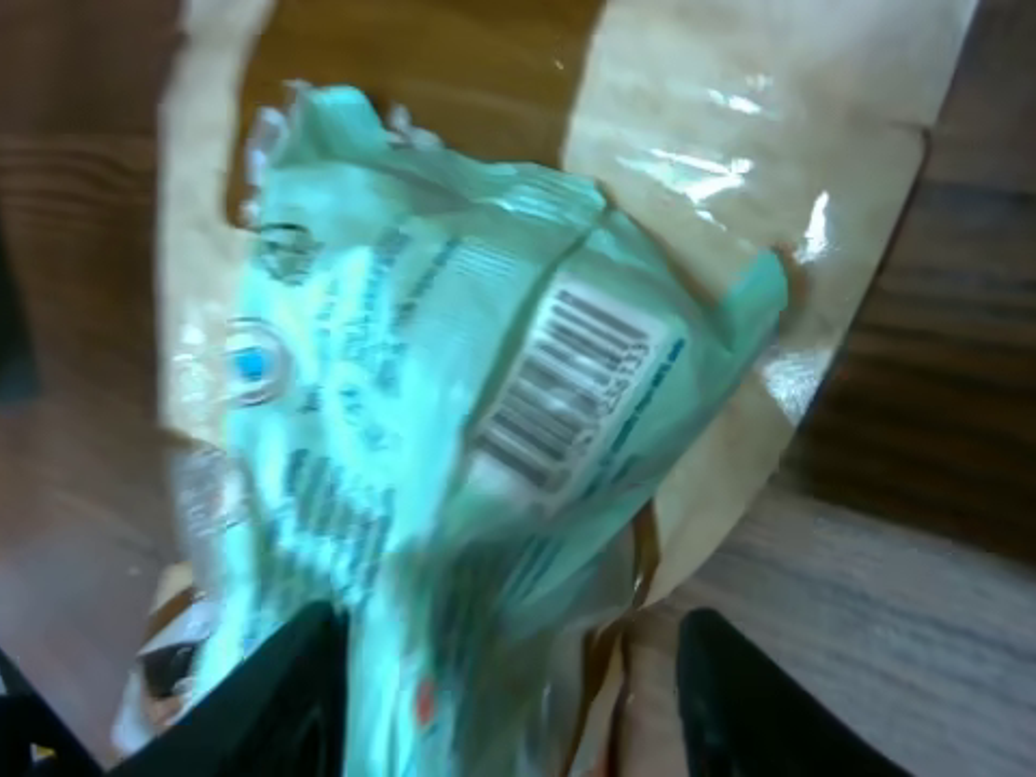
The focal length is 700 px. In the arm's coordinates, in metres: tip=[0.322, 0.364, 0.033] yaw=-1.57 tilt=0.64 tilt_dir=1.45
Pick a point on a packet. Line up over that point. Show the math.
Packet: at (486, 370)
Spot straight below the gripper: (652, 528)
Error right in the picture ≈ -0.009 m
Error up in the picture ≈ 0.036 m
Picture right, in the arm's axes = (cos(yaw), sin(yaw)) = (cos(-1.57), sin(-1.57)) = (0.001, -1.000)
Picture up, in the arm's axes = (-sin(yaw), cos(yaw)) = (1.000, 0.001)
Move = error right × picture right + error up × picture up = -0.009 × (0.001, -1.000) + 0.036 × (1.000, 0.001) = (0.036, 0.009) m
Target = tip + move = (0.322, 0.364) + (0.036, 0.009) = (0.358, 0.373) m
Distance to move = √(0.036² + 0.009²) = 0.037 m
Lined up to begin with (within 0.02 m)? 0.037 ≥ 0.02, so no
